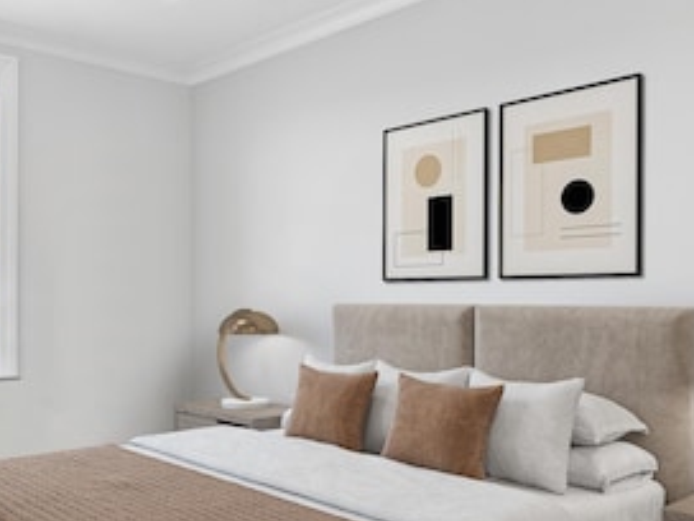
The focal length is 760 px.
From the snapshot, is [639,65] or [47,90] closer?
[639,65]

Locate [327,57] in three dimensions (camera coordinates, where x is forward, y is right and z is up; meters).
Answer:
(4.56, -0.14, 1.18)

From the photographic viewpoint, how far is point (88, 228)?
479 centimetres

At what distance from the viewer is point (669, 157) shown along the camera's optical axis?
10.7 ft

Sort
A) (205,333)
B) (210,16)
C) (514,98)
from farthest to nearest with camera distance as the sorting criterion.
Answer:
(205,333) > (210,16) > (514,98)

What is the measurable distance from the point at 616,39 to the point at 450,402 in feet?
5.47

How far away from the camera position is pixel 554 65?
359 centimetres

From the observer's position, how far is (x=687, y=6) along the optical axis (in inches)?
128

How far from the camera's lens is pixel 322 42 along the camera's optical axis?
4.59 meters

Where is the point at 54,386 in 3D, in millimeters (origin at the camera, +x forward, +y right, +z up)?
(4549, -1861, -803)

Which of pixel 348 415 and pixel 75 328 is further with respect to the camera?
pixel 75 328

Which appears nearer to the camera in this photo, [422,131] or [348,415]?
[348,415]

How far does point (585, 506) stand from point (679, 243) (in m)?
1.17

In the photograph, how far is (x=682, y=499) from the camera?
9.61ft

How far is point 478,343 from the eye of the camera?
3601 mm

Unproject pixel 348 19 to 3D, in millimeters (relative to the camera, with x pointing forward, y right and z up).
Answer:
(4386, -25, 1341)

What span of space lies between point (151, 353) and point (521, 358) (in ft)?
8.83

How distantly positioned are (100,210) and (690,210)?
3.37 meters

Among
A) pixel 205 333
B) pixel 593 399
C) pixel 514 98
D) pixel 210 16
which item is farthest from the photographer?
pixel 205 333

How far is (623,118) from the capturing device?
338 cm

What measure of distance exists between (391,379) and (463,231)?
0.88 m

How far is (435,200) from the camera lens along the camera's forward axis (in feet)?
13.0

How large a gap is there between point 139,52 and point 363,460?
327 cm
